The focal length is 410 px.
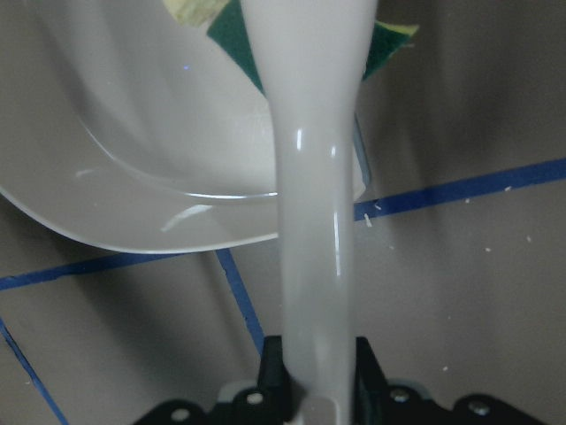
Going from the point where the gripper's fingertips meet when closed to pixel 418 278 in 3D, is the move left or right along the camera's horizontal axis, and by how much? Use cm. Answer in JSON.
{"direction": "right", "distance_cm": 6.1}

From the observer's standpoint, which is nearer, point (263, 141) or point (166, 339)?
point (263, 141)

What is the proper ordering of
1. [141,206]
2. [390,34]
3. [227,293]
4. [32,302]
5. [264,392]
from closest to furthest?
[264,392], [390,34], [141,206], [227,293], [32,302]

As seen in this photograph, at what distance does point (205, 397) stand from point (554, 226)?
260 mm

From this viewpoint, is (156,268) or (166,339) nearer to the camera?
(156,268)

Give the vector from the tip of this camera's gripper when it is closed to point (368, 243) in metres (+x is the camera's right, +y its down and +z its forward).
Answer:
(0.034, -0.042, 0.063)

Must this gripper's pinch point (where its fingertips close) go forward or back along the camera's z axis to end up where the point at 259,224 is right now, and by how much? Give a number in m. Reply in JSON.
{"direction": "forward", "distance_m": 0.039}

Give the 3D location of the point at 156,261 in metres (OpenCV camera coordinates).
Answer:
(-0.084, 0.031, 0.271)

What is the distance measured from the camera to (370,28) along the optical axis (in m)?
0.12

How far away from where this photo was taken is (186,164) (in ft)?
0.75

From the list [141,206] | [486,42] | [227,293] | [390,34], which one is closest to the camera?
[390,34]

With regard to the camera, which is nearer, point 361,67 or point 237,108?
point 361,67

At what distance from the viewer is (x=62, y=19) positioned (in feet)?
0.71

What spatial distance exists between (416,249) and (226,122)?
11.9 cm

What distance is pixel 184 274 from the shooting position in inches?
10.60

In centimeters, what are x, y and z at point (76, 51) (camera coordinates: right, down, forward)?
(-11.3, -8.8, 22.2)

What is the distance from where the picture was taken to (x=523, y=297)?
211 mm

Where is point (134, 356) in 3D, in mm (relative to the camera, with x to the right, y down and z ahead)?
(-115, 110, 316)

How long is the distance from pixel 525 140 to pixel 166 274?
219mm

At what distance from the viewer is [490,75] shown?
17.6 centimetres

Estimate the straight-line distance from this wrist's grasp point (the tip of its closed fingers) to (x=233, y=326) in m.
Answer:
0.12

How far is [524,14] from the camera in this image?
164 mm

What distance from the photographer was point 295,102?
11.4cm

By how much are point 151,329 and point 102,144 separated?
139 millimetres

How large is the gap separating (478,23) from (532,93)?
0.123 ft

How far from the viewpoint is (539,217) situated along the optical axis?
0.634 feet

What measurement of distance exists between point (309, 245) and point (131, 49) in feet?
0.52
